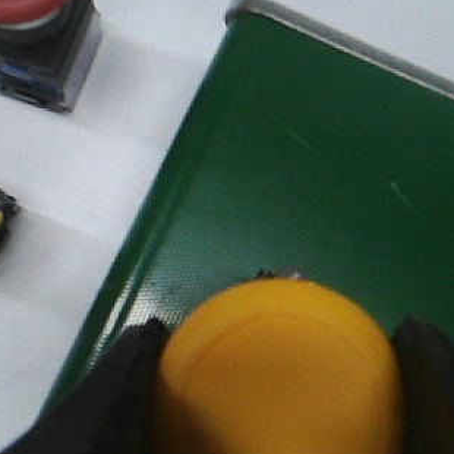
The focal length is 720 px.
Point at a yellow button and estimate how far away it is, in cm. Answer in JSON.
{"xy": [278, 428], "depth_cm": 10.6}
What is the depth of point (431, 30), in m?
0.292
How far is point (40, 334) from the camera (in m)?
0.244
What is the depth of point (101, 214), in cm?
25.7
